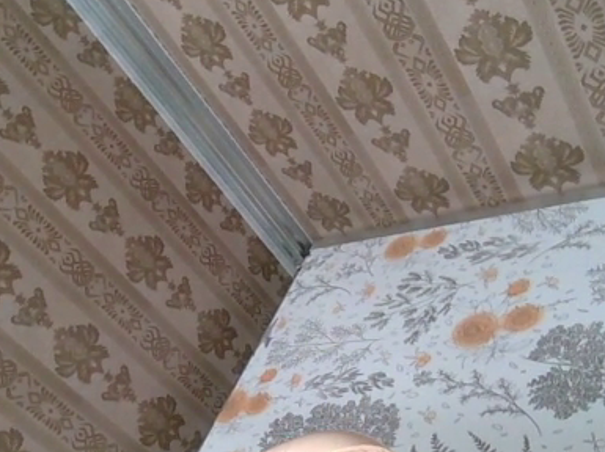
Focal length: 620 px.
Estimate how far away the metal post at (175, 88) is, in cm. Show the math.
Real span ≈ 5.7 cm
Edge pixels: (153, 106), (189, 78)
Span in pixels = √((189 - 153)² + (106 - 78)²) = 46 px
Distance from the camera = focal length · real span / span in pixels = 620 · 5.7 / 46 = 76.8 cm
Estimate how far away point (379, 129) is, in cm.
68.5
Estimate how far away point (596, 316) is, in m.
0.481
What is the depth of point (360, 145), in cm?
71.3
